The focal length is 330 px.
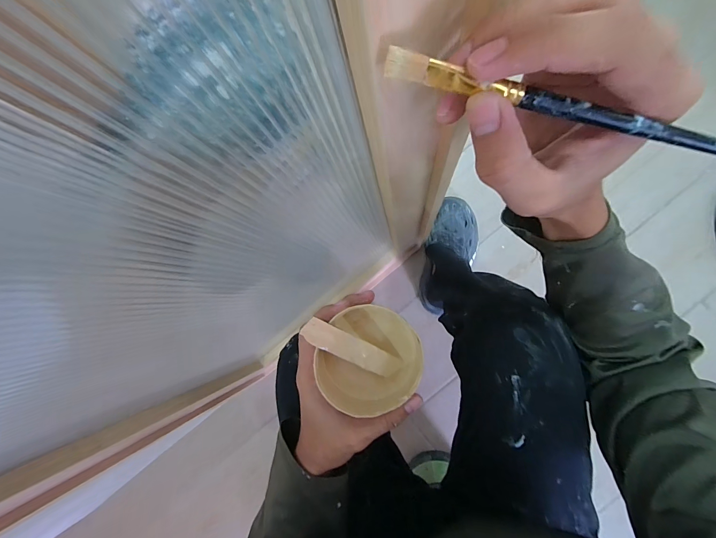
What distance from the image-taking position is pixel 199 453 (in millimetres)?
858

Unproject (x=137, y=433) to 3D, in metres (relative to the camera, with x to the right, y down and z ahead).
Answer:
(-0.302, 0.225, 0.447)

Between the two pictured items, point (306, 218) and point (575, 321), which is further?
point (306, 218)

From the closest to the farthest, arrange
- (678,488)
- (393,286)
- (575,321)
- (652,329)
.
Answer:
1. (678,488)
2. (652,329)
3. (575,321)
4. (393,286)

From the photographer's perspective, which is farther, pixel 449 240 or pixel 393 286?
pixel 393 286

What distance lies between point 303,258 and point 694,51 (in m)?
1.065

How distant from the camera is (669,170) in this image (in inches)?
28.28

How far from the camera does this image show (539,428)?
0.953ft

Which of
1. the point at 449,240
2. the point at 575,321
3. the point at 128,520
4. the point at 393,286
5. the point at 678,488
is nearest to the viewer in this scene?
the point at 678,488

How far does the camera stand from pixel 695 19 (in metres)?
0.756

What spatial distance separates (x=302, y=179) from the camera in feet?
3.171

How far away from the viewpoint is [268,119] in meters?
0.827

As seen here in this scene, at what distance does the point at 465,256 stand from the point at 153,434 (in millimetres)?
650

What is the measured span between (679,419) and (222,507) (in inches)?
39.44

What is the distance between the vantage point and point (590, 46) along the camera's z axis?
0.100m

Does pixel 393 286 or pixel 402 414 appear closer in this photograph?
pixel 402 414

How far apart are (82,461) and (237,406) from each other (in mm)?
538

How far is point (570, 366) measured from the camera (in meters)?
0.286

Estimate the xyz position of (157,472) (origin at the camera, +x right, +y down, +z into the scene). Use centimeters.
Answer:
(-53.7, 54.3, 87.3)

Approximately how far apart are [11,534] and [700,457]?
1104mm

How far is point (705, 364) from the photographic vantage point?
75.1cm

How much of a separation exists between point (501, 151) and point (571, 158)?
0.040 metres

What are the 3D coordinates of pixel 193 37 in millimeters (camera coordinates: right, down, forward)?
(-373, -523, 740)
